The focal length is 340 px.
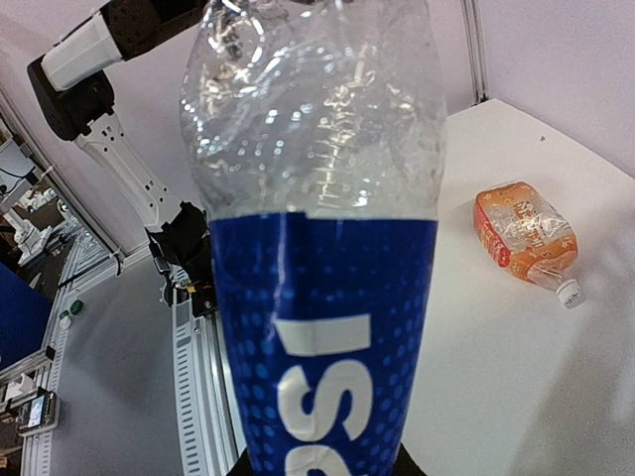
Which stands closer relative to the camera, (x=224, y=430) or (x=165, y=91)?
(x=224, y=430)

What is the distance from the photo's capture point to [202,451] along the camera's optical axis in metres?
0.367

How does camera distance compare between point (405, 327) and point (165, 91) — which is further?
point (165, 91)

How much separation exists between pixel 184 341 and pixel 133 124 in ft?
1.461

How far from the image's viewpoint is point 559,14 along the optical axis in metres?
0.423

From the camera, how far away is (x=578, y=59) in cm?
44.0

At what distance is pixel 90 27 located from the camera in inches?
9.11

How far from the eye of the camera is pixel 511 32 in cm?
57.1

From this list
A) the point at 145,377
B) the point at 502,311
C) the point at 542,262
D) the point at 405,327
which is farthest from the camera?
the point at 145,377

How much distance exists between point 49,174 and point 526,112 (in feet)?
3.614

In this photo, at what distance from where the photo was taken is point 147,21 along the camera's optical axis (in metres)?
0.200

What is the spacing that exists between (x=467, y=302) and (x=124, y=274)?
0.727 metres

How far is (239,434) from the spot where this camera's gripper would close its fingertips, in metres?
0.360

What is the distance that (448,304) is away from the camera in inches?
16.33

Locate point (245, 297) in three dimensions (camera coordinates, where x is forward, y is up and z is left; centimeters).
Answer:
(4.7, -0.9, 1.1)

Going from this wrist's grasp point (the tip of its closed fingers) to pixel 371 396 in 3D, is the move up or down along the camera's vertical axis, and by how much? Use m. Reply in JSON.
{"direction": "up", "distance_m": 0.028}

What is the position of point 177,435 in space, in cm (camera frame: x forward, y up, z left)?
(39.2, -28.1, 20.1)

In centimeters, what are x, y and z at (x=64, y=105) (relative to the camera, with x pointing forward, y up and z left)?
(33.0, 17.0, 32.9)

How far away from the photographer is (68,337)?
24.51 inches

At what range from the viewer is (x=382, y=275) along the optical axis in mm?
48

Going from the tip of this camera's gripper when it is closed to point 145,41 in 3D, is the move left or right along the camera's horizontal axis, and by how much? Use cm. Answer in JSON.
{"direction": "left", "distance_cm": 14.1}

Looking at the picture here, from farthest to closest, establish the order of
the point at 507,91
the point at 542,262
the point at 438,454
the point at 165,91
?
the point at 507,91
the point at 165,91
the point at 542,262
the point at 438,454

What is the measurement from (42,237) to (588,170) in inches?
66.53

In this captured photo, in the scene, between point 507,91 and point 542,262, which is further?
point 507,91

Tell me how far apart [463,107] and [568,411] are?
77.7cm

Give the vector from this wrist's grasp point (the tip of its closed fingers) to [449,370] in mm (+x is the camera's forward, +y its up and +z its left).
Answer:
(261, -103, -152)

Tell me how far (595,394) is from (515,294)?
0.171 m
